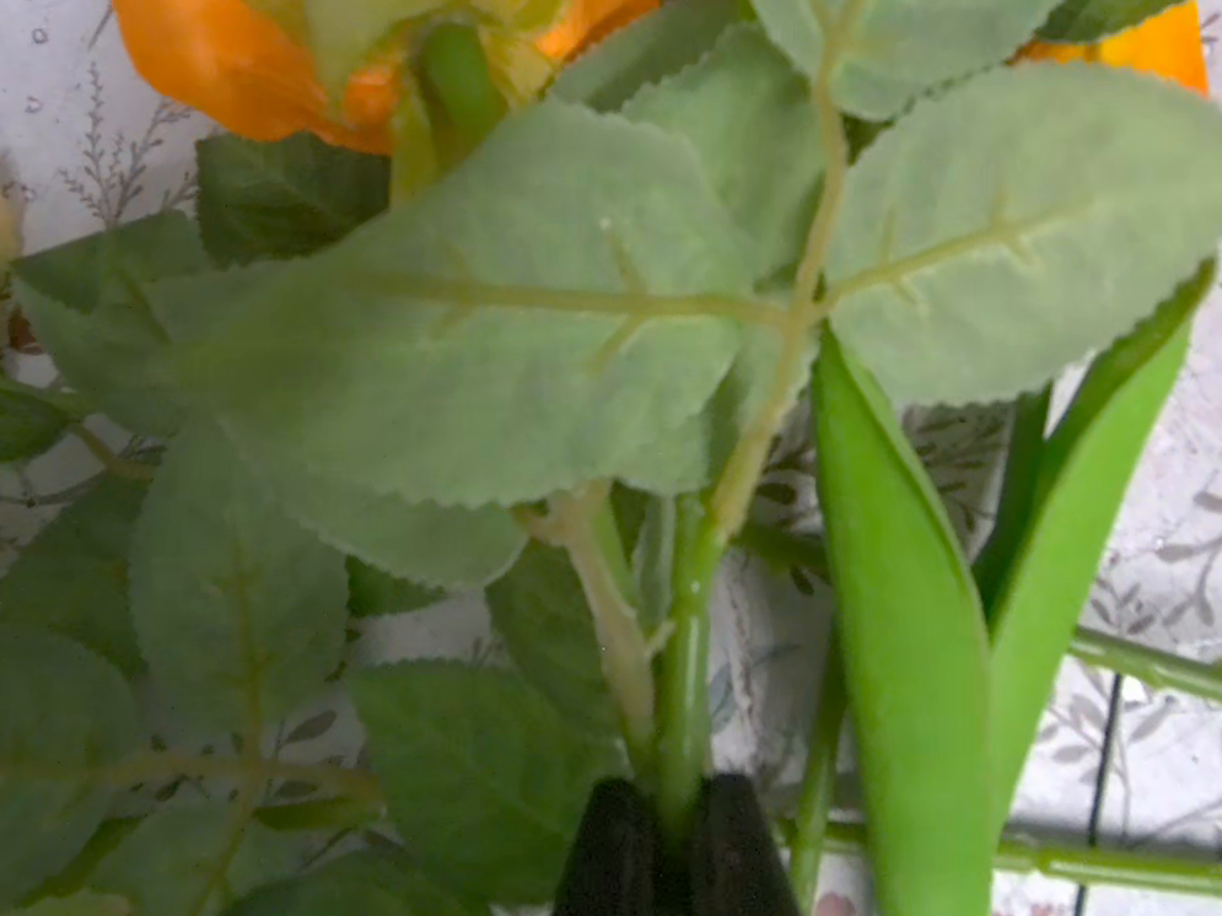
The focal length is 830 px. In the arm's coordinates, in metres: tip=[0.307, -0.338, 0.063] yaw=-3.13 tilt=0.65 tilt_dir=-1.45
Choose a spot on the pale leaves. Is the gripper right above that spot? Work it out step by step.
Pale leaves: at (990, 249)
Where the gripper would land: (685, 715)
Offset right in the image ≈ 0.038 m
Offset up in the image ≈ 0.060 m
Image right, in the arm's axes = (cos(yaw), sin(yaw)) = (cos(-3.13), sin(-3.13)) = (-1.000, -0.012)
Image up, in the arm's axes = (-sin(yaw), cos(yaw)) = (0.012, -1.000)
Move = offset right * image right + offset up * image up = 0.038 * (-1.000, -0.012) + 0.060 * (0.012, -1.000) = (-0.037, -0.060) m
New position = tip + move = (0.307, -0.338) + (-0.037, -0.060) = (0.270, -0.398) m
Length of the move = sqrt((-0.037)^2 + (-0.060)^2) = 0.070 m
Lined up (within 0.02 m)? 0.070 >= 0.02, so no
